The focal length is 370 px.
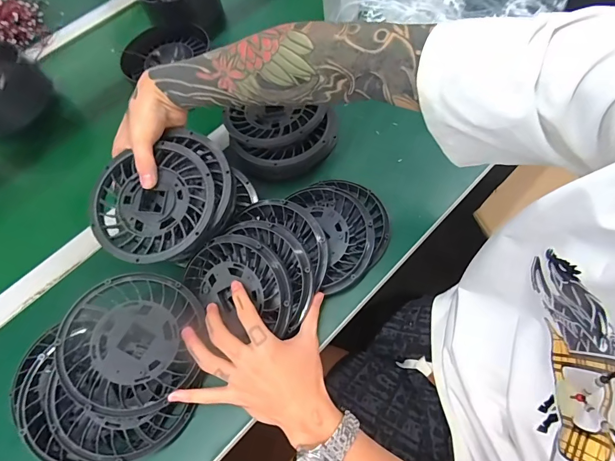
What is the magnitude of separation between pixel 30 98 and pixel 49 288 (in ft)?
1.178

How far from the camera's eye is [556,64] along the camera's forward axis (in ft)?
0.755

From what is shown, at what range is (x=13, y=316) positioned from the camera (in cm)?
46.2

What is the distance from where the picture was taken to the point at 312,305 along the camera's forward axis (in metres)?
0.394

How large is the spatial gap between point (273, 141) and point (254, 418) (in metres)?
0.304

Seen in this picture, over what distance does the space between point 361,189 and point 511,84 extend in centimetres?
24.1

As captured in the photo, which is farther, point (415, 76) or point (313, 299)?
point (313, 299)

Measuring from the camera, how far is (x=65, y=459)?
348 millimetres

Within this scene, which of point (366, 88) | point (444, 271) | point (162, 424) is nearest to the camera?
point (366, 88)

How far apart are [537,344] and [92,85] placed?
1155 mm

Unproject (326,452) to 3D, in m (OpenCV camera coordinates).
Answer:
(0.017, 0.204, 0.340)

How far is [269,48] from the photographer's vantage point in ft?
1.089

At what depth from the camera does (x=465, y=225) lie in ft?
2.778

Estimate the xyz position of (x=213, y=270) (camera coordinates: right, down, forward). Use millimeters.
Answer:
(-103, 43, 406)

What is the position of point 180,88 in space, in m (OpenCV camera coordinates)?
(-0.133, -0.149, 0.387)

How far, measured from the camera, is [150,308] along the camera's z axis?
0.380 meters

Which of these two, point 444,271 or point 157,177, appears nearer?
point 157,177

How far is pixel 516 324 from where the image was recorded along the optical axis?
1.418ft

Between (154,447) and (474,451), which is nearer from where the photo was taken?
(154,447)

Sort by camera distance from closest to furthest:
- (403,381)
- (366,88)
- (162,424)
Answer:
(366,88) → (162,424) → (403,381)

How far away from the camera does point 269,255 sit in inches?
15.19

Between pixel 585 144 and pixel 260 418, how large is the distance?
0.362 m

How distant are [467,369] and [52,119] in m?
0.770
